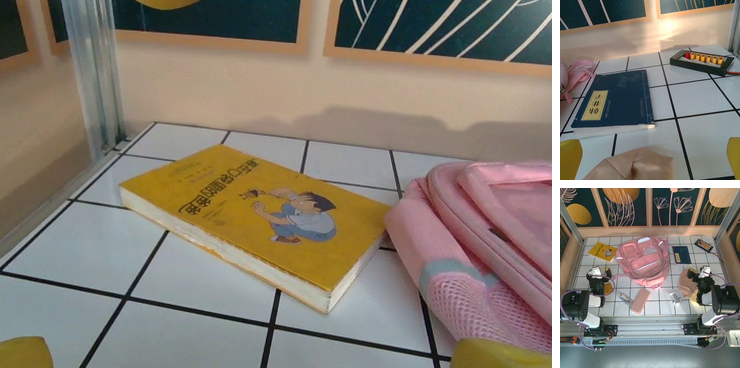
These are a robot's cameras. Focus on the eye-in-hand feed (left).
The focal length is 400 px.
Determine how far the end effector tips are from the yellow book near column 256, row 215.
239 millimeters.

